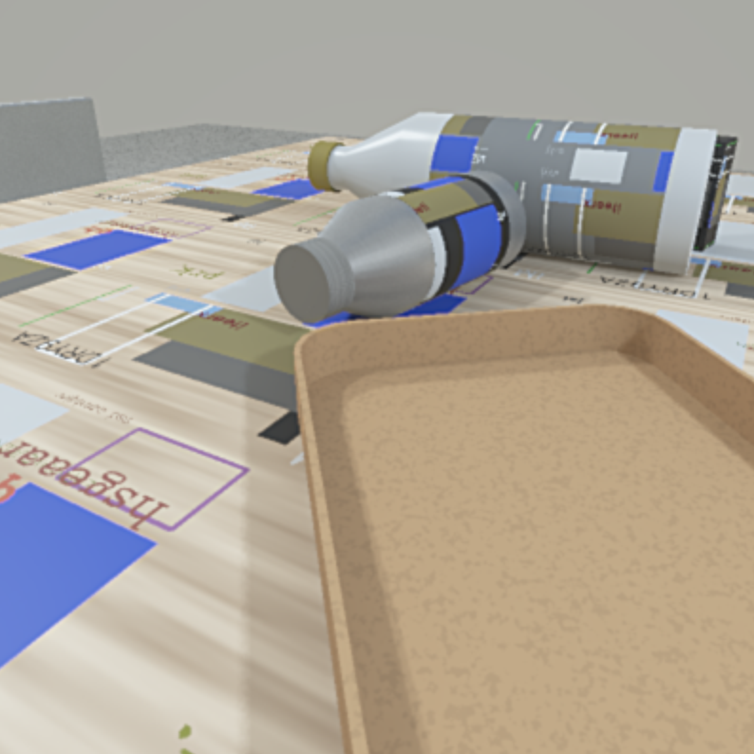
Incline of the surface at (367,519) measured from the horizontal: 0°
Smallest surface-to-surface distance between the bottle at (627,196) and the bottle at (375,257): 5 millimetres
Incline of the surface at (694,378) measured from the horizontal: 90°
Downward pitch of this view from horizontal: 28°
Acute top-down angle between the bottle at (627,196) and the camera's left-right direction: 28°
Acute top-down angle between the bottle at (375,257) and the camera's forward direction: 41°
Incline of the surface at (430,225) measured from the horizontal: 51°
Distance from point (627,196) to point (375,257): 133 millimetres
